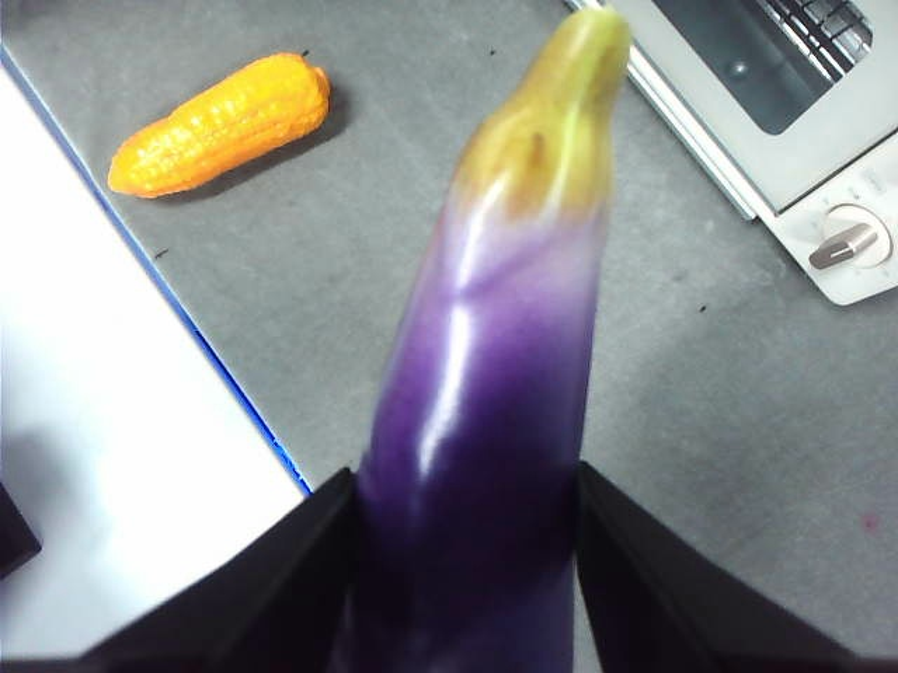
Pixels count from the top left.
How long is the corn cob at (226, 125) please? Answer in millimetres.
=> approx. 141 mm
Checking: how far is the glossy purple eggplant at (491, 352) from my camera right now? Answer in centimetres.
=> approx. 9.8 cm
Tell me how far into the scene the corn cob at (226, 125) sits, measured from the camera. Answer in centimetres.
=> approx. 35.9 cm
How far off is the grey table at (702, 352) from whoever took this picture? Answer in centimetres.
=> approx. 39.1 cm
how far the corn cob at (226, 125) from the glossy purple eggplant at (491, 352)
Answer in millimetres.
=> approx. 319 mm
